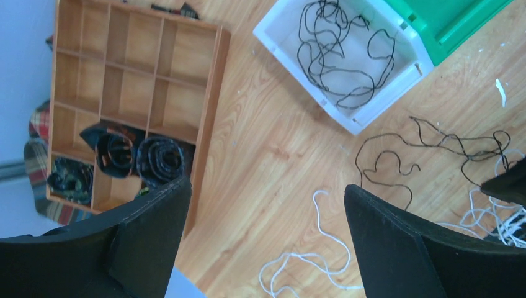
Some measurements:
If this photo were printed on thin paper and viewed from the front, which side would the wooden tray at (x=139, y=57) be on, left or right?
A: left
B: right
A
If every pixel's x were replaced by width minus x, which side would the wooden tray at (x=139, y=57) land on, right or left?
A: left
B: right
B
